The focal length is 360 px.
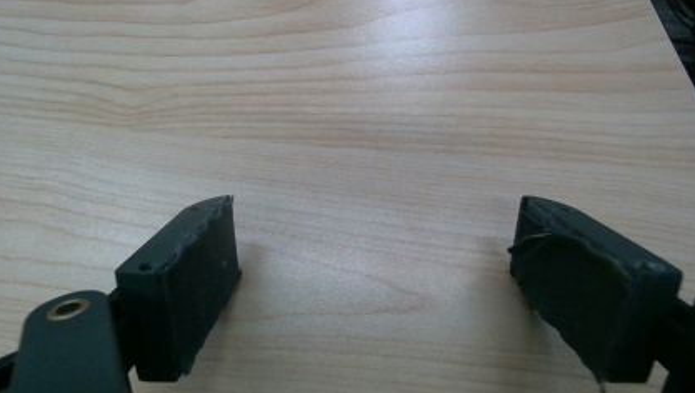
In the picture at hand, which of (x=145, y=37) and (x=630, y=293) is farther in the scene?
(x=145, y=37)

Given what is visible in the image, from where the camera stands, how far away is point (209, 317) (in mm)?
73

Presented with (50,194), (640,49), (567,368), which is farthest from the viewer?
(640,49)

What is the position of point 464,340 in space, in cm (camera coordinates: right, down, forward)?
(3.0, 3.7, 9.4)

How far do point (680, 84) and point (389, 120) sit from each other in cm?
11.4

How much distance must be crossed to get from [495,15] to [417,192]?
3.86 inches

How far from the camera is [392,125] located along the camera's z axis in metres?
0.128

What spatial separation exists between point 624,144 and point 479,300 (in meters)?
0.080

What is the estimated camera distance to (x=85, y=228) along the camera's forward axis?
0.108m

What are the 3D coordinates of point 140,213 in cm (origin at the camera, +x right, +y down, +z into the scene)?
(-6.4, 0.5, 11.1)

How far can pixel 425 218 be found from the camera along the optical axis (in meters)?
0.110

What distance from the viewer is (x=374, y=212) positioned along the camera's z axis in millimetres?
111

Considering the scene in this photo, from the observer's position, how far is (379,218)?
11.0cm

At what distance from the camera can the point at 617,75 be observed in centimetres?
14.0

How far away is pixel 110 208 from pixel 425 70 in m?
0.120

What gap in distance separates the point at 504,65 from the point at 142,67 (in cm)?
14.3

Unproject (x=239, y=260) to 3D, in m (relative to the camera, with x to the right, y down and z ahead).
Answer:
(-0.031, 0.018, 0.104)

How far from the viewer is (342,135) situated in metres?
0.125

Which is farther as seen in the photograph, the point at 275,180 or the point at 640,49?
the point at 640,49

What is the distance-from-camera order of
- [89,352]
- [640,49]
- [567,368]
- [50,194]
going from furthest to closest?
[640,49] > [50,194] > [567,368] > [89,352]

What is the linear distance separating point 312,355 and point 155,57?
129mm

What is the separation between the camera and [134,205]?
4.41 inches

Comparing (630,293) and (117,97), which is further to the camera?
(117,97)
